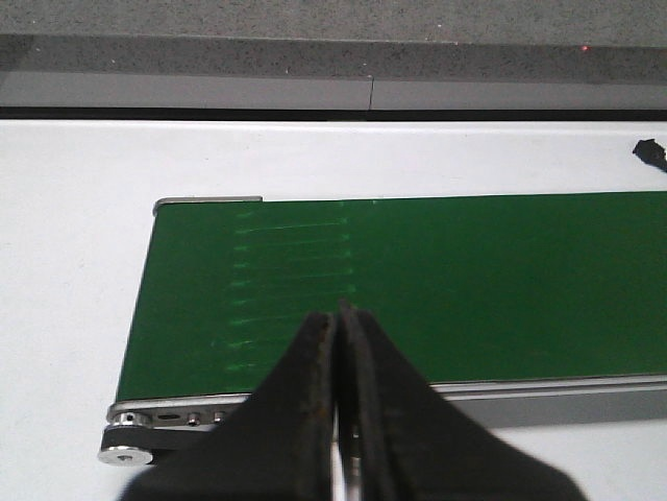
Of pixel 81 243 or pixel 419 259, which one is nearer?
pixel 419 259

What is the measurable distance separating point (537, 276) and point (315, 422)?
31.3 cm

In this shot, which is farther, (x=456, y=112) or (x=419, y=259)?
(x=456, y=112)

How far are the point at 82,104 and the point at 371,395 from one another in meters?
0.567

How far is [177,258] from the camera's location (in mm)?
347

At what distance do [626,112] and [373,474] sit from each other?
0.631m

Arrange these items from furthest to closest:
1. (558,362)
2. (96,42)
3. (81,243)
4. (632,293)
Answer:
(96,42), (81,243), (632,293), (558,362)

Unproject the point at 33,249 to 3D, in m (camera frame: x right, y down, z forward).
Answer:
(-0.252, 0.019, 0.432)

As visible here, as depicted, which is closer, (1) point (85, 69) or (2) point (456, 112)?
(1) point (85, 69)

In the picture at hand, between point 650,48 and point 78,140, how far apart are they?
1.906 ft

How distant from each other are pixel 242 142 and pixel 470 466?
50.4 centimetres

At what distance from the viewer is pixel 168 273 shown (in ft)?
1.112

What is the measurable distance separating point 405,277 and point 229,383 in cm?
13.2

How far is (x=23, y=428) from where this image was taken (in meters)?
0.336

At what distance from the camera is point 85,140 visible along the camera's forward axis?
526 mm

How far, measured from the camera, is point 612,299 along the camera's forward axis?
338mm

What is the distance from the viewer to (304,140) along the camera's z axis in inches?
21.34

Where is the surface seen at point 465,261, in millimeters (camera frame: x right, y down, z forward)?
(91, 24, 355)

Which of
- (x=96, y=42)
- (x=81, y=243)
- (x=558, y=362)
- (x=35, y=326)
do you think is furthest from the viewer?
(x=96, y=42)

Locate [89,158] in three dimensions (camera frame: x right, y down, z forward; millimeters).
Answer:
(-243, -69, 510)

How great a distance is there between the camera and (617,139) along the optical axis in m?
0.561

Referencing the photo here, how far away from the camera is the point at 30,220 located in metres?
0.453

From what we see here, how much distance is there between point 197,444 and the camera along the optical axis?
0.063 metres
